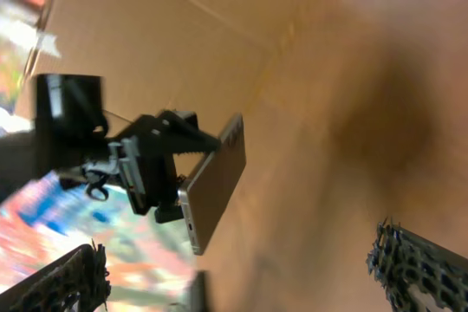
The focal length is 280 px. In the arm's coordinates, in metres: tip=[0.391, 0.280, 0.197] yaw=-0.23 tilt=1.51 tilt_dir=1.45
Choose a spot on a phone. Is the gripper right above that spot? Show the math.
Phone: at (213, 187)
Spot straight below the gripper: below the image
Error right in the image ~ -0.082 m
Error up in the image ~ 0.149 m
Image right, in the arm's axes = (cos(yaw), sin(yaw)) = (cos(-0.23), sin(-0.23)) = (0.974, -0.228)
Image up, in the arm's axes = (-sin(yaw), cos(yaw)) = (0.228, 0.974)
Move = error right * image right + error up * image up = -0.082 * (0.974, -0.228) + 0.149 * (0.228, 0.974) = (-0.046, 0.164) m
New position = tip + move = (0.391, 0.280) + (-0.046, 0.164) = (0.345, 0.444) m
Distance to move = sqrt((-0.046)**2 + 0.164**2) = 0.170 m
Lined up (within 0.02 m)? 0.170 >= 0.02, so no
